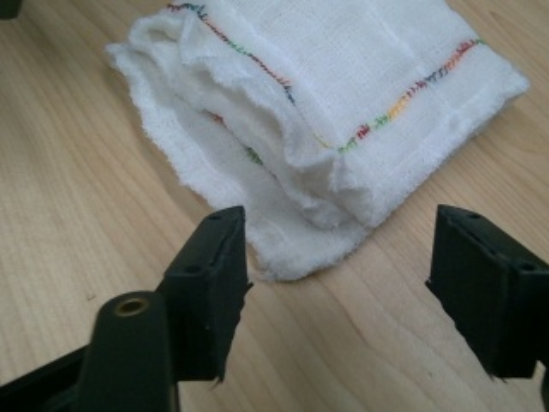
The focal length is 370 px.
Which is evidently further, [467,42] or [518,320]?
[467,42]

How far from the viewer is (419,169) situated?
0.144m

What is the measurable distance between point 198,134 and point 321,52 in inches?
2.47

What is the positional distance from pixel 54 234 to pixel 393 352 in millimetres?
129

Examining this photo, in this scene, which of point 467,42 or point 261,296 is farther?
point 467,42

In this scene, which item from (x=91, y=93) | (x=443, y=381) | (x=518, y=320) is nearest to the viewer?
(x=518, y=320)

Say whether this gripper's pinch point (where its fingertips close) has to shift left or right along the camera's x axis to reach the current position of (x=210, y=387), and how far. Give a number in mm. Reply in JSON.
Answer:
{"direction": "left", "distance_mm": 39}

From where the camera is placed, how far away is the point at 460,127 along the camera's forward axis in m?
0.149

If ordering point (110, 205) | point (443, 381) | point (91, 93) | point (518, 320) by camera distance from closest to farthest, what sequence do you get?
point (518, 320) → point (443, 381) → point (110, 205) → point (91, 93)

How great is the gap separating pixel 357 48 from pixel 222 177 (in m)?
0.080

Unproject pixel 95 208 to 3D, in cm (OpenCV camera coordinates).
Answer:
(-6.7, 0.1, 14.6)

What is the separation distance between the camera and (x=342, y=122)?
5.85 inches

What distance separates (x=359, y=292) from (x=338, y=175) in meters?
0.045

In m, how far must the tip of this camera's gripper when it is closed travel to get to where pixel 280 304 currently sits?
0.039

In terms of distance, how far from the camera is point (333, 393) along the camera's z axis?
0.122 meters

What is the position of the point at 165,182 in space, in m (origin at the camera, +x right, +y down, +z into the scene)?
(-0.043, -0.009, 0.152)

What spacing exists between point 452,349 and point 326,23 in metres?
0.141

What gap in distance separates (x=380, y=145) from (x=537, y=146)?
0.302ft

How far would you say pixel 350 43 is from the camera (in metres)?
0.158

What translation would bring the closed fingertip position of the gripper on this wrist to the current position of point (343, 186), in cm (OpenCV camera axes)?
(0.6, -1.6, 2.0)

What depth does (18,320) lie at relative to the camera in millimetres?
128

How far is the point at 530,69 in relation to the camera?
19.6cm

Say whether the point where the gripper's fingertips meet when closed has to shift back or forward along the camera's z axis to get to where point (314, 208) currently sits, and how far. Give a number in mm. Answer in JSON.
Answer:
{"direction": "forward", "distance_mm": 25}

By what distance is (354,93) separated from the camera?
0.152 meters

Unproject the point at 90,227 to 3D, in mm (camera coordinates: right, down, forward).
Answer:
(-67, 8, 142)

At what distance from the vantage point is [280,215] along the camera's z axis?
5.63 inches

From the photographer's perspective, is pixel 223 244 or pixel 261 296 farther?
pixel 261 296
